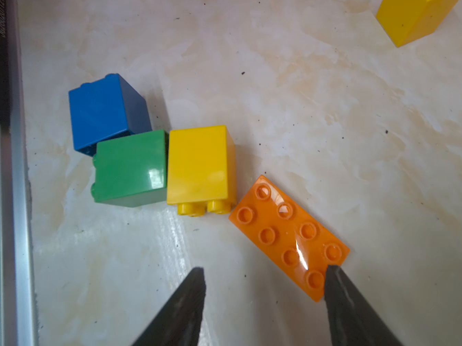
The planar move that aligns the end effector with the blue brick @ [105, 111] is 94 millimetres to the left and 46 millimetres up.
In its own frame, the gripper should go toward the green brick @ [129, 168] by 73 millimetres to the left and 24 millimetres up.
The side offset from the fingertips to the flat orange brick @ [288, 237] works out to 14 millimetres to the right.
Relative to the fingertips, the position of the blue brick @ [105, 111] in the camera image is higher.
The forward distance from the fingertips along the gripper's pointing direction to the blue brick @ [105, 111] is 68 millimetres.
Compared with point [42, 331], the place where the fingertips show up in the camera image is higher.
